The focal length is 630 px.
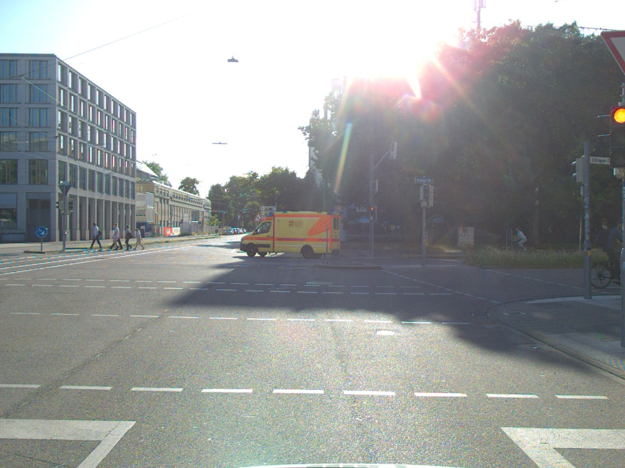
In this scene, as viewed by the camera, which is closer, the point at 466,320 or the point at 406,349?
the point at 406,349

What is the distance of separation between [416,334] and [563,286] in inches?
386

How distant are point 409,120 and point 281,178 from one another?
3050 cm

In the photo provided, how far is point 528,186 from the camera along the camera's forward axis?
49326mm

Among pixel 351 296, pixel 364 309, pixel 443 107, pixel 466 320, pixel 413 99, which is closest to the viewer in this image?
pixel 466 320

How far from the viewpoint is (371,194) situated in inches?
1600

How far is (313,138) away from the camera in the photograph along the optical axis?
52.6 metres

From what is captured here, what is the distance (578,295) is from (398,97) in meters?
30.5

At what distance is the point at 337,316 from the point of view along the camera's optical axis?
11.8m

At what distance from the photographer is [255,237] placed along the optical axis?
3904 cm

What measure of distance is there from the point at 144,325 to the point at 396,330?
4089mm

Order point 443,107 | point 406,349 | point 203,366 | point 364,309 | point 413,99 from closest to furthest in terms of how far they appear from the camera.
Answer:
point 203,366, point 406,349, point 364,309, point 443,107, point 413,99

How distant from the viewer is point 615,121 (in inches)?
335

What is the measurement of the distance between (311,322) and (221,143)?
4640 cm

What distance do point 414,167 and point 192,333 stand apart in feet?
116

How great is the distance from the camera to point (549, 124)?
4294 centimetres

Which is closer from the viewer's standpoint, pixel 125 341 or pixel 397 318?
pixel 125 341

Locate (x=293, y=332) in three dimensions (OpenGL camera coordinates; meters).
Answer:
(-0.30, -1.46, -9.83)

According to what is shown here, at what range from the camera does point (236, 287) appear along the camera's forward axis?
56.6 feet

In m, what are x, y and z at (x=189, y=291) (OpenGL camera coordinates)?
(-3.06, -1.36, -15.75)

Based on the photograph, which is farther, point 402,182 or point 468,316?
point 402,182

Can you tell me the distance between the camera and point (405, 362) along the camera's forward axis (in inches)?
306

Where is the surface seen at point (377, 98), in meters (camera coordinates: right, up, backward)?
(4.82, 9.53, -46.30)
